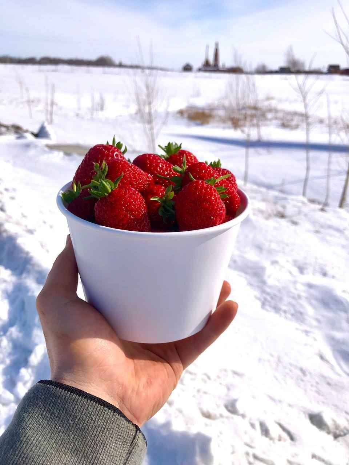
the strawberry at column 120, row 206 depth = 30.0 cm.
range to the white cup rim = 29.3 cm.
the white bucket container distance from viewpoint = 31.8 cm.
